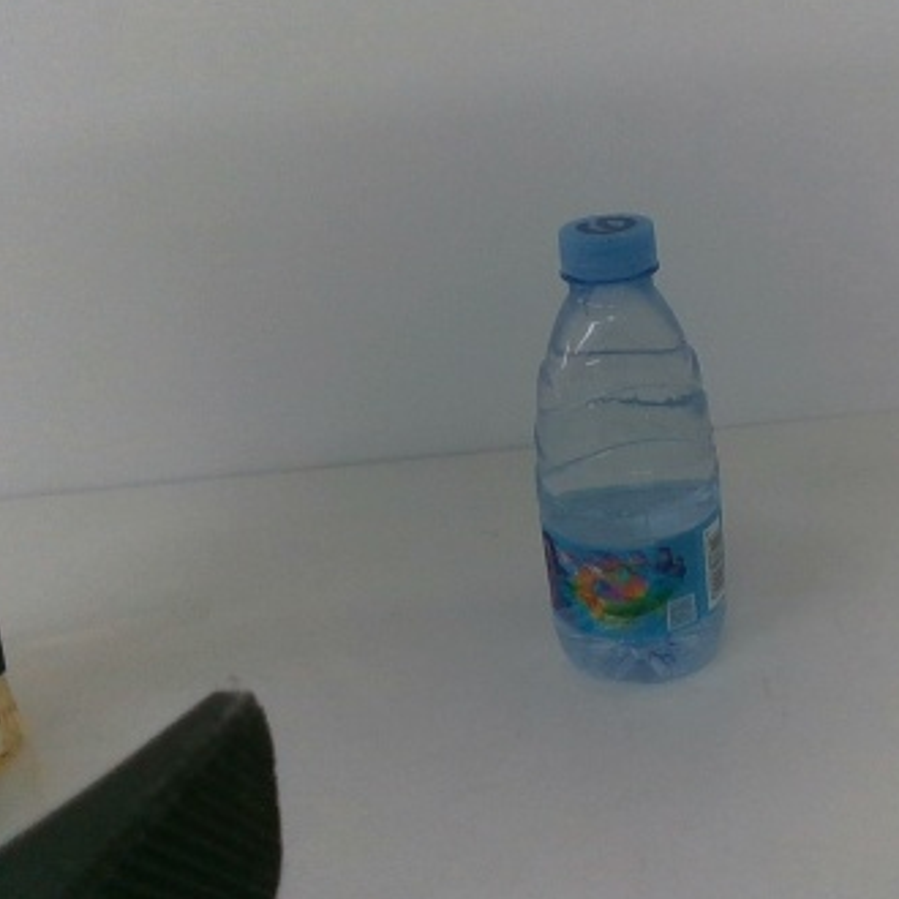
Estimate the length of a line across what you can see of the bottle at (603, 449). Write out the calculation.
Physical span ≈ 6.0 cm
Opposite edges: (537, 454), (711, 442)
Span in pixels = sqrt((711 - 537)^2 + (454 - 442)^2) = 174 px
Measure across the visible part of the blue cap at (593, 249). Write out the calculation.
Physical span ≈ 3.1 cm
Opposite edges: (559, 253), (654, 243)
Span in pixels = sqrt((654 - 559)^2 + (253 - 243)^2) = 96 px
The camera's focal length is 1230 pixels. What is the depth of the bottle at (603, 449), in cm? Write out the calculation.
Depth = focal length * physical span / span in pixels = 1230 * 6.0 / 174 = 42.4 cm
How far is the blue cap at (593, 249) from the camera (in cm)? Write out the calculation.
Depth = focal length * physical span / span in pixels = 1230 * 3.1 / 96 = 39.7 cm
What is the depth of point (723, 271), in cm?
62.3
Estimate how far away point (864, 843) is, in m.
0.366
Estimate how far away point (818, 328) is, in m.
0.636
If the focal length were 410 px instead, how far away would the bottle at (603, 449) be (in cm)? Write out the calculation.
Depth = focal length * physical span / span in pixels = 410 * 6.0 / 174 = 14.1 cm
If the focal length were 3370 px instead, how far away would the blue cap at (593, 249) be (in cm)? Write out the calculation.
Depth = focal length * physical span / span in pixels = 3370 * 3.1 / 96 = 108.8 cm
